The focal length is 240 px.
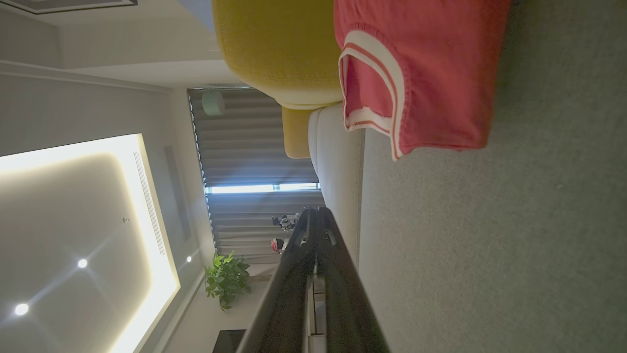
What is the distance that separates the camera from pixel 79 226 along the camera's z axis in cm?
199.0

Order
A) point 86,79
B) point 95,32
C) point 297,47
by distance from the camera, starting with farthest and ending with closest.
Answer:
point 86,79 > point 95,32 > point 297,47

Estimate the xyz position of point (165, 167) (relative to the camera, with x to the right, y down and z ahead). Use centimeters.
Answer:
(-205.4, -12.9, 337.3)

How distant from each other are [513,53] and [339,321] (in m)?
0.160

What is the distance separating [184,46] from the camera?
1751 mm

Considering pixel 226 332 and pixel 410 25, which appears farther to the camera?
pixel 226 332

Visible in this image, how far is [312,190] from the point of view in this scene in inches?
162.44

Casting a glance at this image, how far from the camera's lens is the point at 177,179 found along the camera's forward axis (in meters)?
3.622

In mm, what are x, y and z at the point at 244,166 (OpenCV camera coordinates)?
(-1129, -157, 3974)

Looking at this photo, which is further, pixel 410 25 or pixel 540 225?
pixel 410 25

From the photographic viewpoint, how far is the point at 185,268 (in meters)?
3.637

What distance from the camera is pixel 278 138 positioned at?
12.811 feet

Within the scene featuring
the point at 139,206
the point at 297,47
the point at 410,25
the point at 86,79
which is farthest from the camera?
the point at 139,206

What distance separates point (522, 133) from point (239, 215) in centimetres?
431.7

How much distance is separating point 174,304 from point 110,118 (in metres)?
2.497

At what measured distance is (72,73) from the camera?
198.6 cm

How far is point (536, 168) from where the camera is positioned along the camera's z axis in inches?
4.68

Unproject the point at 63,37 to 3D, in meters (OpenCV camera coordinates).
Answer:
(-1.781, -0.996, 1.693)

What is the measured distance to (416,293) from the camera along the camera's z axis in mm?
229

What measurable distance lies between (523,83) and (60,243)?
9.010 feet

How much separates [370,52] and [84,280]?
2.879m

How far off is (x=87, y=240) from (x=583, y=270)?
115.16 inches

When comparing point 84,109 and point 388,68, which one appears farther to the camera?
point 84,109
